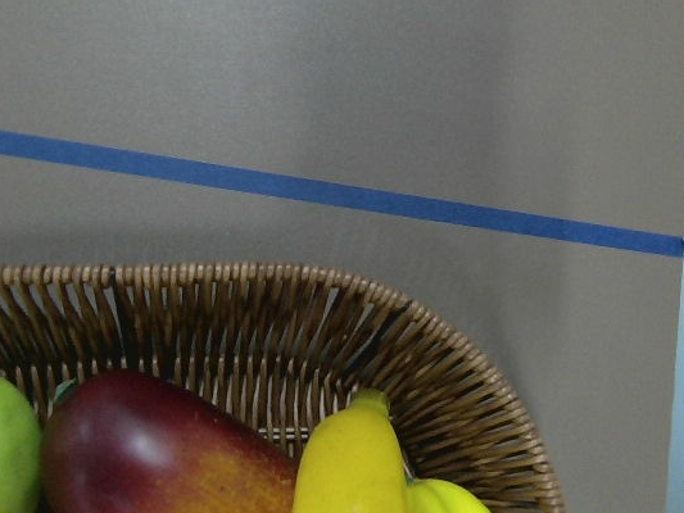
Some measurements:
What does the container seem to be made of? It seems to be made of woven wicker.
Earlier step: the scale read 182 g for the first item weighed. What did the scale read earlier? The scale read 182 g for the first item weighed.
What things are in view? Woven basket, green, dark red and yellow fruit-like items, blue tape, grey surface.
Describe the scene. A brown woven basket holding several fruit-like items sits on a plain grey surface. Inside are a green item, a dark red and orange one, and yellow ones that look like bananas. A strip of blue tape runs across the surface beyond the basket.
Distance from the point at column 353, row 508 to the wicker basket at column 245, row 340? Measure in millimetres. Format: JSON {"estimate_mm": 91}
